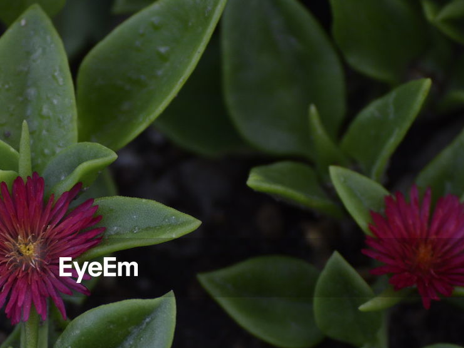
Give the depth of the thick fleshy leaf at (25, 93) relative to the camera. Report lengths in millimetres. Answer in JSON. -> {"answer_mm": 118}
how far apart the magenta flower at (24, 246) and the green stem at (30, 337)
Report lengths in millimetres. Answer in JSON. -> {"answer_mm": 9}
depth of the green stem at (30, 337)
Report lengths in millimetres. Answer in JSON. -> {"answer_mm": 110}
How far back from the lens is the magenta flower at (24, 246) (millimetres)? Answer in JSON. -> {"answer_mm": 110}
What's the z-distance of the surface at (216, 169) from the camera (millimetres)? Answer in JSON. -> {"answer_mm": 147}
I'd like the distance from the camera to the surface at (124, 45). Report lengths in millimetres. Answer in JSON. -> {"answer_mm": 122}
